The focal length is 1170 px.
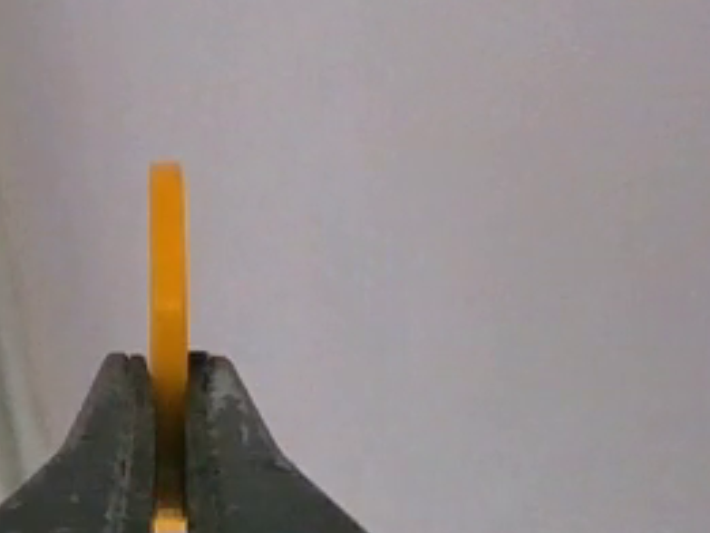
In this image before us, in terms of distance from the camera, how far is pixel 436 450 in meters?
0.450

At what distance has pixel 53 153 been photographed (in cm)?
41.1

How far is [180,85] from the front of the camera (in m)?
0.414

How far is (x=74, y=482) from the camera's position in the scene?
96 mm

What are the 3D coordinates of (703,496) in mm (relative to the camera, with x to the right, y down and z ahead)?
(128, 86, 467)

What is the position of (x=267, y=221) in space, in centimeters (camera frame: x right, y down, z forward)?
(-3.3, -1.6, 42.8)

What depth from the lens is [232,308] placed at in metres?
0.431

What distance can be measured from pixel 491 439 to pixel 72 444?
357 mm

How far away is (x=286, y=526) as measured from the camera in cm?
9.0

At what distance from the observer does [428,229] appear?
437mm

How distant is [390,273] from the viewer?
437 millimetres

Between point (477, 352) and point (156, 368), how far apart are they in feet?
1.055

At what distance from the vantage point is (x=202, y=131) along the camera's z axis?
41.9cm

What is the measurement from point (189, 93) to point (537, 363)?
163 millimetres

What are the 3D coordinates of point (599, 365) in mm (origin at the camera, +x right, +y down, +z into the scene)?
(88, 37, 454)
